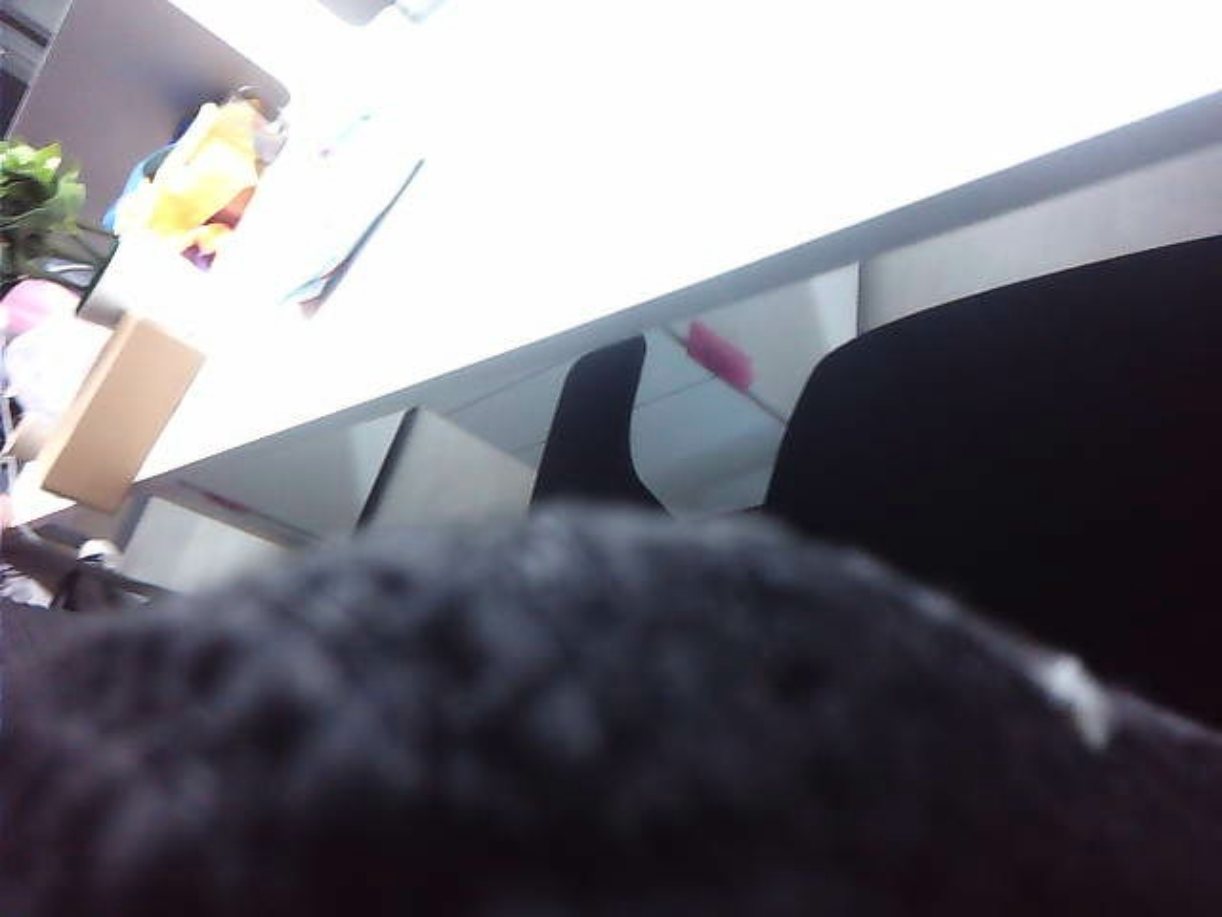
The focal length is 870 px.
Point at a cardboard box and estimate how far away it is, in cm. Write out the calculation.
Position in the image: (115, 409)
Opposite edges: (69, 499), (164, 334)
Apparent size = sqrt((164 - 69)**2 + (499 - 334)**2) = 190 px
Physical size ~ 26.1 cm
Depth = focal length * physical size / apparent size = 870 * 26.1 / 190 = 119.5 cm
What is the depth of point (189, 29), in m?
1.618
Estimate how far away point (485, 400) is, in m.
1.268
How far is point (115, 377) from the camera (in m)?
1.216
